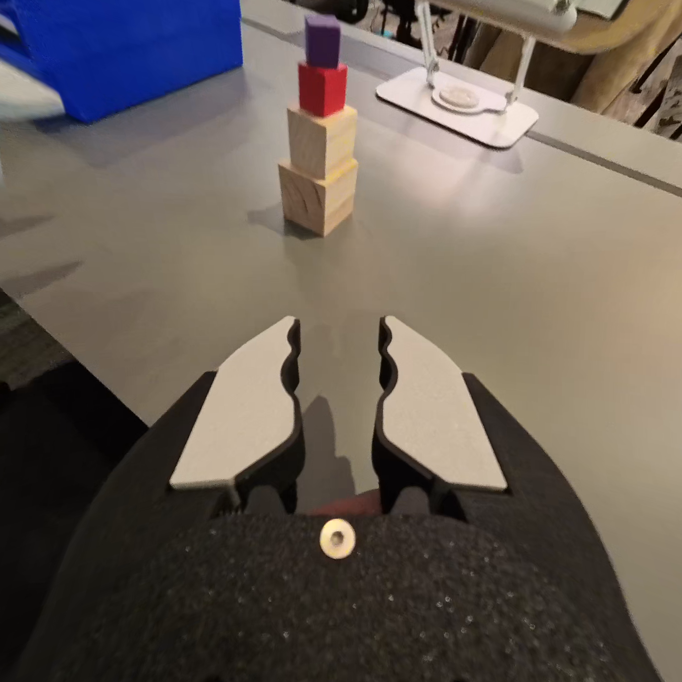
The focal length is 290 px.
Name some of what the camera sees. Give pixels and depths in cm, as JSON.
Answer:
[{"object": "red cube", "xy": [322, 88], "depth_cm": 19.6}, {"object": "purple cube", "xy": [321, 41], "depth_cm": 18.2}]

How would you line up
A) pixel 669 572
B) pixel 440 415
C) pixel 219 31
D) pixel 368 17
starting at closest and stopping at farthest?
1. pixel 440 415
2. pixel 669 572
3. pixel 219 31
4. pixel 368 17

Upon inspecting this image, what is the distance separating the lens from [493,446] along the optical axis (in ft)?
0.228

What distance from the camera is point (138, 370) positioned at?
0.194 metres

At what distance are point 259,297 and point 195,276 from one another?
58mm

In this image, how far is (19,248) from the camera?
237mm

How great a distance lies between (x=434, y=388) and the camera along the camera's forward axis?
86mm

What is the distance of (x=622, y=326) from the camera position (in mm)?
251

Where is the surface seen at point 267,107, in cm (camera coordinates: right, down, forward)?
(-10.1, -32.4, 39.6)

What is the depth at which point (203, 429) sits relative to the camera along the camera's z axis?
72 millimetres

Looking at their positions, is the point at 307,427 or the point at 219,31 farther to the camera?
the point at 219,31

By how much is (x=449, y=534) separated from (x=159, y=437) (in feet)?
0.223

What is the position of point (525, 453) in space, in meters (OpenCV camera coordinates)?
(0.044, 0.027, 0.068)

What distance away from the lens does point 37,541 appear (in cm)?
24.2

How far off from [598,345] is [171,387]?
13.10 inches

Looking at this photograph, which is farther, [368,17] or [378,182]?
[368,17]

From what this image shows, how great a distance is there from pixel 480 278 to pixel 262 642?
11.26 inches

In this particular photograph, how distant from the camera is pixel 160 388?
0.624 ft
